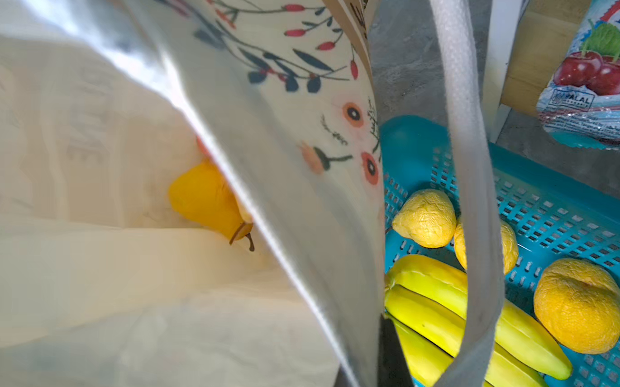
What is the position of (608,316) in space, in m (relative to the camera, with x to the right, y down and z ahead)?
(0.216, 0.085, 0.193)

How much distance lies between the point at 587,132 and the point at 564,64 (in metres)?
0.038

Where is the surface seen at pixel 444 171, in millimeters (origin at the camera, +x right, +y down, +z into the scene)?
(128, -19, 270)

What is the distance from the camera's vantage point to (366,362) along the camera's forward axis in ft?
0.241

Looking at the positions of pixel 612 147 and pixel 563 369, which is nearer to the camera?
pixel 612 147

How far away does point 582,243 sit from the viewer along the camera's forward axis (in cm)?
21.4

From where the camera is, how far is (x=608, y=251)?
200mm

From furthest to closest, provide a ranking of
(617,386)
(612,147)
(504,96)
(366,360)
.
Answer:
(617,386), (504,96), (612,147), (366,360)

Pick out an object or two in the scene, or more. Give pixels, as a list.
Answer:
- white handle [451,81]
- pear [207,199]

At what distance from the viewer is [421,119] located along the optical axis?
0.796 feet

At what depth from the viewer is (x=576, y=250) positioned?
0.226 m

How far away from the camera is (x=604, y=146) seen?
0.412 ft

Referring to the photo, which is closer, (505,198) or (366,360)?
(366,360)

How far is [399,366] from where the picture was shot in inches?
2.89

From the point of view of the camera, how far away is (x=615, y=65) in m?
0.118

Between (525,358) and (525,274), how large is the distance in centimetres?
7.5

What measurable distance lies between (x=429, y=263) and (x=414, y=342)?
0.214 ft

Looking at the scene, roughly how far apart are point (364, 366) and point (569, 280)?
9.51 inches
